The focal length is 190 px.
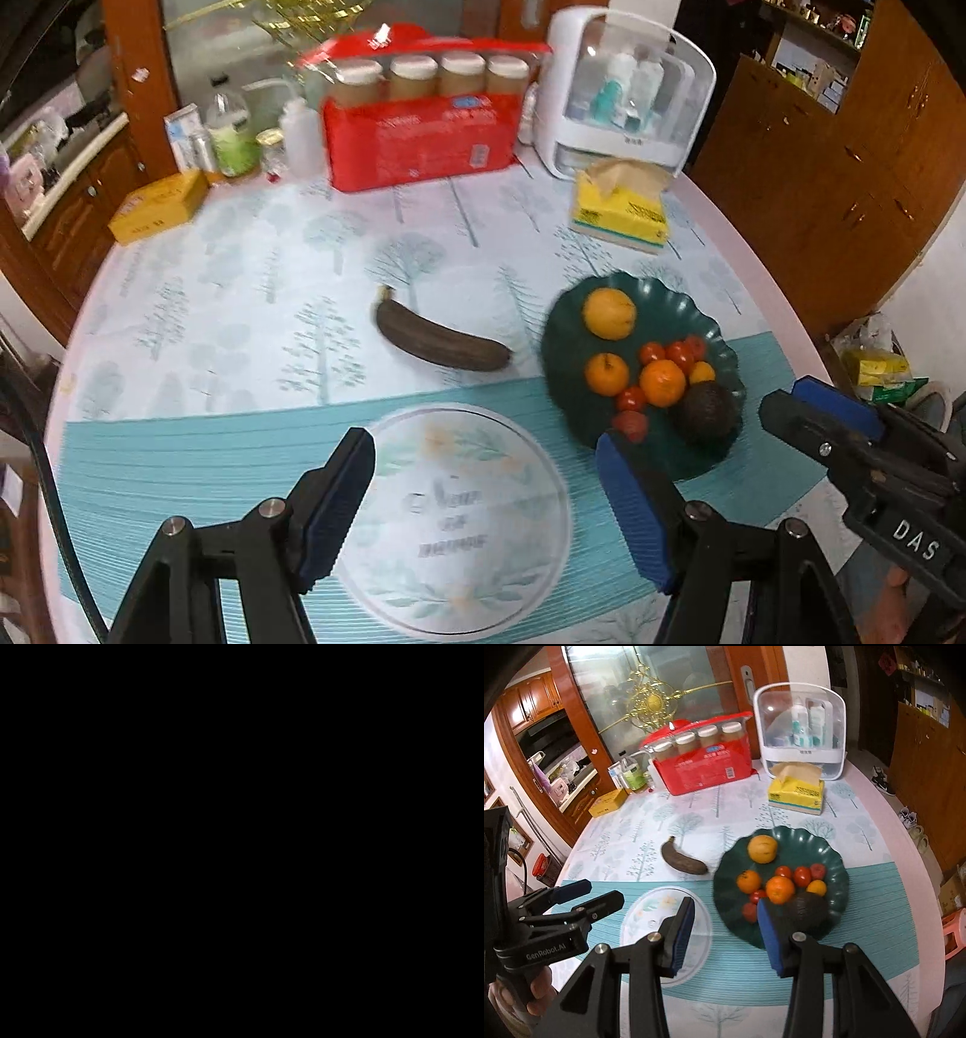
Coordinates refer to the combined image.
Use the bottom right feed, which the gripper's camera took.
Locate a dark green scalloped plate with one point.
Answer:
(725,863)

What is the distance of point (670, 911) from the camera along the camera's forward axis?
0.326m

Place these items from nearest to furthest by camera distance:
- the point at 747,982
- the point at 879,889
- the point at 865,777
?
the point at 747,982, the point at 879,889, the point at 865,777

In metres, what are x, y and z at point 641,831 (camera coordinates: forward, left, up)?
(0.497, 0.248, 0.063)

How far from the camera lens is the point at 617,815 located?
0.605 meters

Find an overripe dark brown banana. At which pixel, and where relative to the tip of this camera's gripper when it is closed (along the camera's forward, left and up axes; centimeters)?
(683, 860), offset (22.6, 8.5, 2.3)

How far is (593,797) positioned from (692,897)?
5.471 feet

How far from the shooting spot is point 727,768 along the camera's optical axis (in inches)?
19.91

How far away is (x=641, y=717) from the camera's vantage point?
0.513 m

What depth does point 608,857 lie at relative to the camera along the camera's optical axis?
18.36 inches

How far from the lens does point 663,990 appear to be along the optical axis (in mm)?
232

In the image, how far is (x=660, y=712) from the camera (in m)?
0.500

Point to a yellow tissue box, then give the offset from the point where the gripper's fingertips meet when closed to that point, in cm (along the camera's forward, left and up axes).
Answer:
(796, 794), offset (25.0, -15.7, 17.0)

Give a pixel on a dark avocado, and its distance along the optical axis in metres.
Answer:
(810,908), 0.222 metres

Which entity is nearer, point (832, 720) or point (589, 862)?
point (832, 720)

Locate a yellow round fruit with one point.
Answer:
(763, 848)

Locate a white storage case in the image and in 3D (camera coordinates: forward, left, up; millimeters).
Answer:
(801,736), at (392, -201, 312)

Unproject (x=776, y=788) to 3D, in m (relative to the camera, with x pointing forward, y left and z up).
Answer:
(0.404, -0.120, 0.154)

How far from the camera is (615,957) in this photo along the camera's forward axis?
6.3 cm

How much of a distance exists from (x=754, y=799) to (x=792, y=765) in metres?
0.145

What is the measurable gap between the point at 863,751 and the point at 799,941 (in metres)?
3.318

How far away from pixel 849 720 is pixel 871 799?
9.457 feet

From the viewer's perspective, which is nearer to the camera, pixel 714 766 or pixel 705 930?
pixel 705 930
